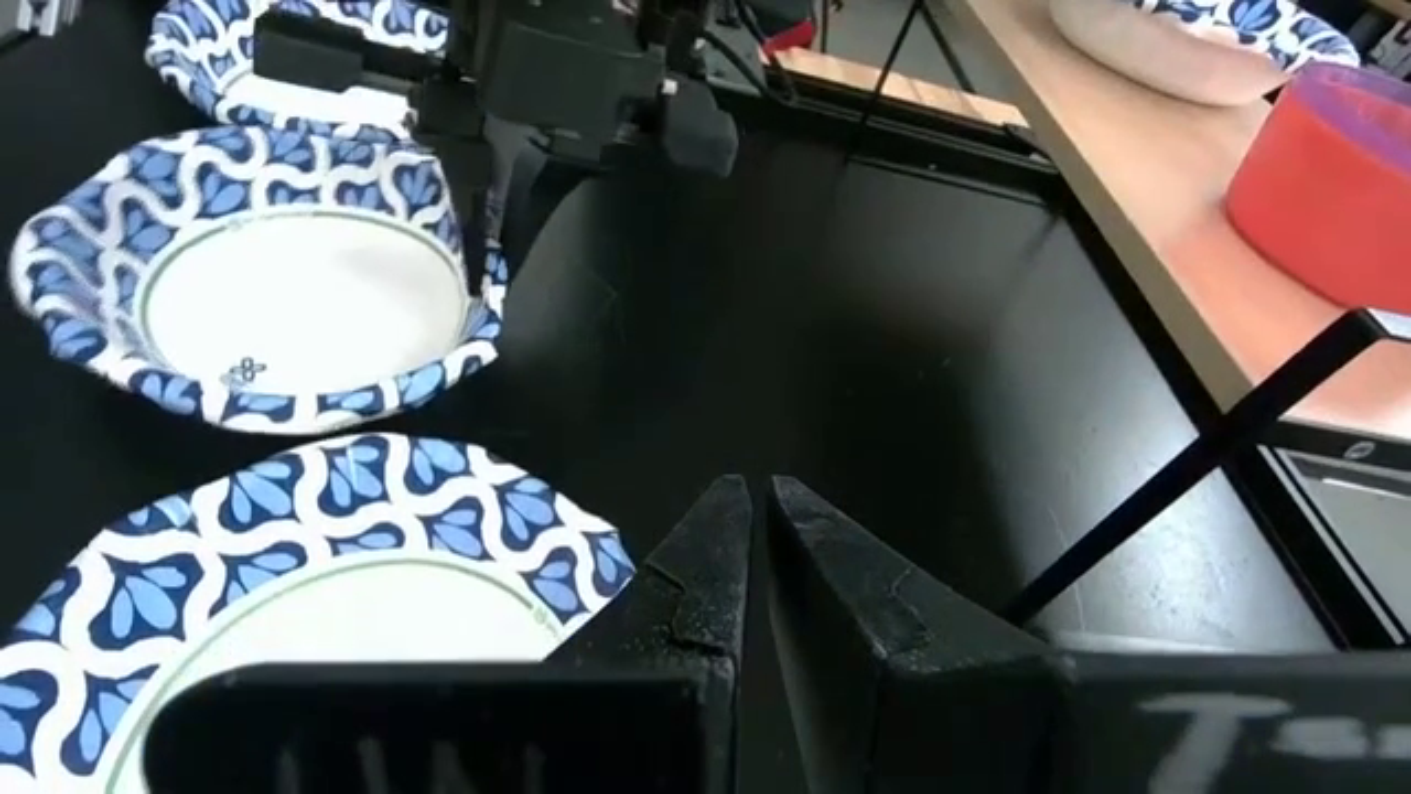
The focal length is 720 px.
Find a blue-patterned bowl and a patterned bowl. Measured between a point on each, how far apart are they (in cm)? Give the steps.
Blue-patterned bowl: pixel (243, 276), depth ≈ 32.6 cm
Patterned bowl: pixel (1213, 51), depth ≈ 34.4 cm
Gap across the image ≈ 47.1 cm
Depth gap = 34.4 − 32.6 = 1.8 cm
Total distance = √(gap across the image² + depth gap²) = √(47.1² + 1.8²) = 47.1 cm
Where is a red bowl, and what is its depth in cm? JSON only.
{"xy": [1319, 188], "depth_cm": 24.0}
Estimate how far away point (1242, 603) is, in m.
0.359
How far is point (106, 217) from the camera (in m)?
0.292
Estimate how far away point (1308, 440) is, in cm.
20.2
